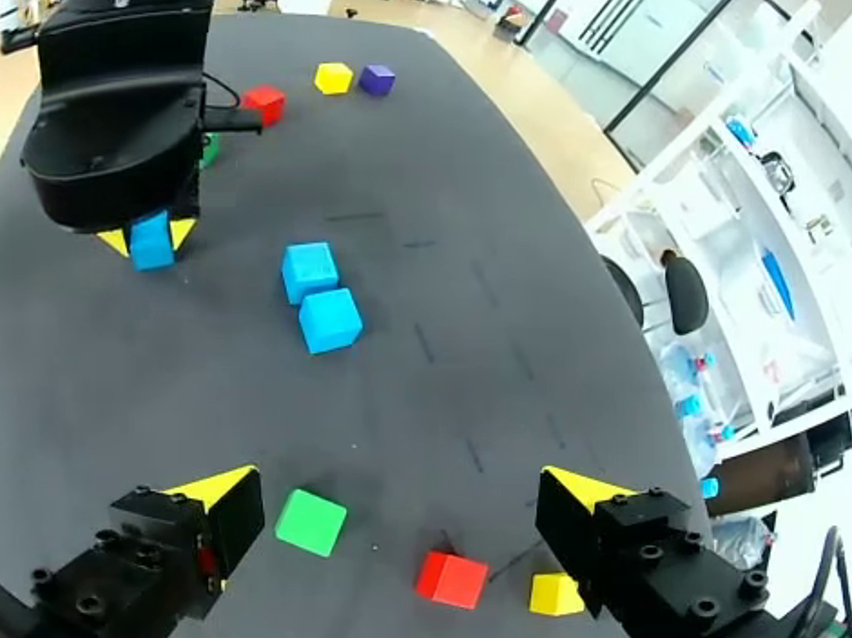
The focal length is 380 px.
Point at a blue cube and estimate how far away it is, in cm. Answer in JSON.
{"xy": [307, 265], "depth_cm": 24.1}
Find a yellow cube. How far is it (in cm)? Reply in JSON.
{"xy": [553, 591], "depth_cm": 21.6}
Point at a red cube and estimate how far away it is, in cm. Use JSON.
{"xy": [452, 579], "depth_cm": 19.1}
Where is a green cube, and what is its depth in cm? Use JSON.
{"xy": [312, 522], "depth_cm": 17.9}
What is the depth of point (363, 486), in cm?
22.7
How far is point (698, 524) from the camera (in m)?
0.336
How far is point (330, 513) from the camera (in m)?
0.185
